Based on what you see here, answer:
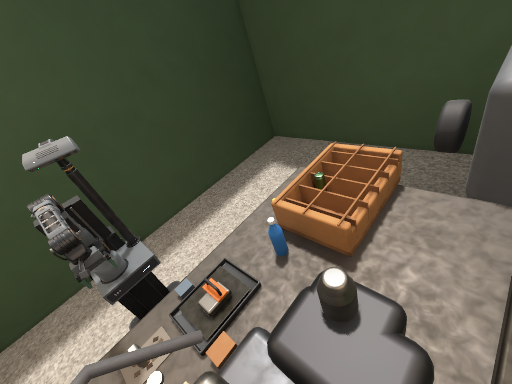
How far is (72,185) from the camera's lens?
7.679 ft

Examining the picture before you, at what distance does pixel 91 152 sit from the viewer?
2387mm

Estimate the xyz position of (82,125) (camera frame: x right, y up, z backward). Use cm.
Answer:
(-165.1, 63.3, -228.8)

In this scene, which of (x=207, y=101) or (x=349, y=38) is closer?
(x=349, y=38)

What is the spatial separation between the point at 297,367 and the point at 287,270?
603 millimetres

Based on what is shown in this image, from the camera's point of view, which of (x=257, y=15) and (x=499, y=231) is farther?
(x=257, y=15)

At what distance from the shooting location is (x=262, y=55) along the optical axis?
133.67 inches

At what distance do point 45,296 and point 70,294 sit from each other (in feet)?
0.676

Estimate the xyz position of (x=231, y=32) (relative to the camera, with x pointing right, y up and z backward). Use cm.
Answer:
(-32.3, 210.2, -316.7)

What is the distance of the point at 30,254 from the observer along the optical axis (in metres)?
2.236

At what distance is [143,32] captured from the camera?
2464 mm

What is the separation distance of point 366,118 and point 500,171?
6.493 ft

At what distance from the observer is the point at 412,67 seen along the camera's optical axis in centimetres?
233.4

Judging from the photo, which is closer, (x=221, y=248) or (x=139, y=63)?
(x=221, y=248)

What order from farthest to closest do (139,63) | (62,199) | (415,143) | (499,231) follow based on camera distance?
(415,143)
(139,63)
(62,199)
(499,231)

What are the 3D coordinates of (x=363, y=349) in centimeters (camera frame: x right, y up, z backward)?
(25.5, -37.3, -56.9)

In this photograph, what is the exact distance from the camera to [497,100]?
1016 millimetres

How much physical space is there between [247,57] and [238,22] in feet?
1.391

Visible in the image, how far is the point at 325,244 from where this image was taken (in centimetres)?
120.8

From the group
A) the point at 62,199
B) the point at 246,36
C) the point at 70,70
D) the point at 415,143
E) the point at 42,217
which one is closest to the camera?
the point at 42,217

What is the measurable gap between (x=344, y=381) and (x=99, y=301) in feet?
8.652

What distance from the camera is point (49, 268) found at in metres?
2.364

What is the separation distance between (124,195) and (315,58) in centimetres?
276.3
